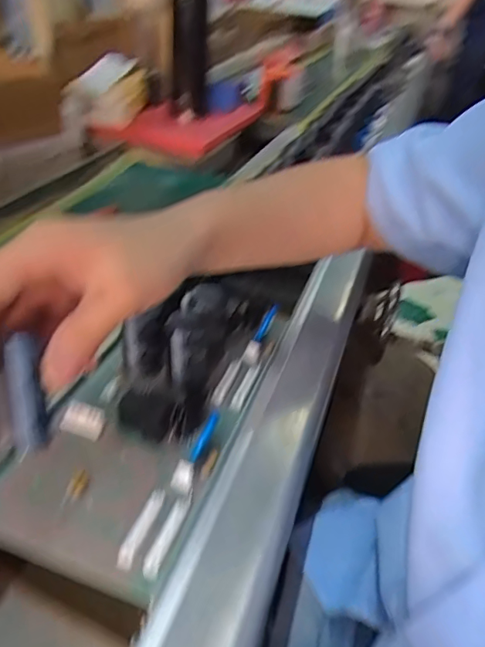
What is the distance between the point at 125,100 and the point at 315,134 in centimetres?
29.7

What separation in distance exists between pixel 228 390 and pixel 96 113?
1.897ft

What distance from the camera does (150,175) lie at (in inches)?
26.62

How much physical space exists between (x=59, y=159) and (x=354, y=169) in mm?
508

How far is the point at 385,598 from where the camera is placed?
32.9 centimetres

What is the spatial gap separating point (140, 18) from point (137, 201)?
0.471 metres

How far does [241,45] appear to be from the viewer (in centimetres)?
154.4

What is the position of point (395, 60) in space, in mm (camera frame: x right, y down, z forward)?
(564, -973, 1870)

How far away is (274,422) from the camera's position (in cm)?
33.8

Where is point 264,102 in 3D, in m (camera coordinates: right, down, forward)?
(0.044, -0.442, 1.011)

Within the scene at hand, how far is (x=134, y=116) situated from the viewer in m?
0.824

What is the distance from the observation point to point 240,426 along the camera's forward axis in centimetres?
34.0

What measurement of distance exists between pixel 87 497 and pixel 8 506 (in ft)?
0.137

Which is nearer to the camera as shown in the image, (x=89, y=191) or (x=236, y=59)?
(x=89, y=191)

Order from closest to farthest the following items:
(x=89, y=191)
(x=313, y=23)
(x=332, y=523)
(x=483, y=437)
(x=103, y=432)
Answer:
(x=483, y=437) → (x=103, y=432) → (x=332, y=523) → (x=89, y=191) → (x=313, y=23)

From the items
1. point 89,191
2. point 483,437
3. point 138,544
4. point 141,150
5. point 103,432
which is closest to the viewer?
point 483,437

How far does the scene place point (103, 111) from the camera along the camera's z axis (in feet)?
2.518

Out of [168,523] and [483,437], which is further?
[168,523]

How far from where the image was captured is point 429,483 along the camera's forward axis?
10.21 inches

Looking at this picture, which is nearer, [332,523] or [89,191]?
[332,523]

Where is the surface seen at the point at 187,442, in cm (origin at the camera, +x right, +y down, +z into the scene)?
(-3.6, 7.6, 32.5)

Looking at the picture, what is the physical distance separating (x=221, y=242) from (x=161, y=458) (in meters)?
0.142

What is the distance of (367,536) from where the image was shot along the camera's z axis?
409 mm
